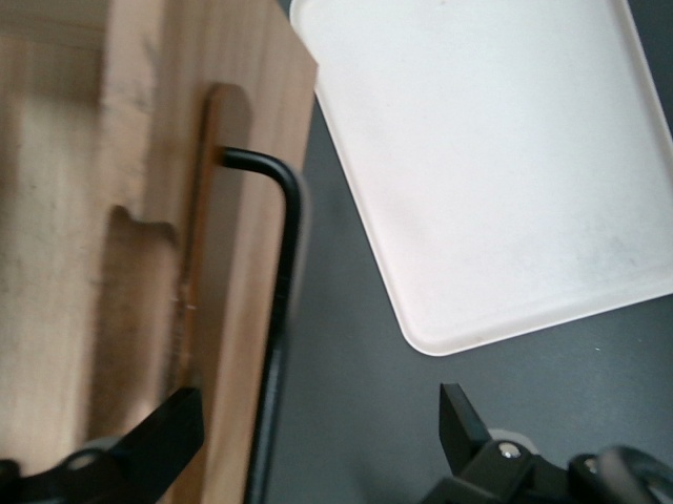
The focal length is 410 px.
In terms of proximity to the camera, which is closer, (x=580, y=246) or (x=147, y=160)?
(x=147, y=160)

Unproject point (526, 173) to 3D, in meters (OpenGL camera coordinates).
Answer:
(0.170, 0.072, -0.370)

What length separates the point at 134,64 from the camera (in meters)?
0.122

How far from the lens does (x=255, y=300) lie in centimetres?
21.1

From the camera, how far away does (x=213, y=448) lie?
0.603 feet

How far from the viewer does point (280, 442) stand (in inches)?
17.68

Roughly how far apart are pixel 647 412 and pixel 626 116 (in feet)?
0.894

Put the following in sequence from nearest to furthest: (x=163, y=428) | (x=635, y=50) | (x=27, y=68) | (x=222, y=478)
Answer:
(x=163, y=428) → (x=222, y=478) → (x=27, y=68) → (x=635, y=50)

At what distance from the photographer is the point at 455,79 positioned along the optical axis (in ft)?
1.219

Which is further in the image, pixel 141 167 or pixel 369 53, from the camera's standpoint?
pixel 369 53

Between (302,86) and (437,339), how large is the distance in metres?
0.268

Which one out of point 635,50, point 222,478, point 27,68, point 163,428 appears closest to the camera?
point 163,428

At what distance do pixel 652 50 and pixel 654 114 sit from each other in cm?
5.3

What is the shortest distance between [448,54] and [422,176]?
114mm

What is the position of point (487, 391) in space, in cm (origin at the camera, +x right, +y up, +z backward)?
(14.5, -13.8, -40.0)

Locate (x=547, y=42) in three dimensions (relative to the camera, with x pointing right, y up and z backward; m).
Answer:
(0.182, 0.186, -0.354)

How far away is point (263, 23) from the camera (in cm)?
19.5

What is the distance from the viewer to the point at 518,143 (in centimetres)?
36.8

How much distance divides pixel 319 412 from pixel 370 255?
180mm

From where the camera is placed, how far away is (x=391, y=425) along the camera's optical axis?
42.3 centimetres

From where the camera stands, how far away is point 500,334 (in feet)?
1.282

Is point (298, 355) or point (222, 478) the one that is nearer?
point (222, 478)

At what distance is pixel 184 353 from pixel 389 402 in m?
0.310
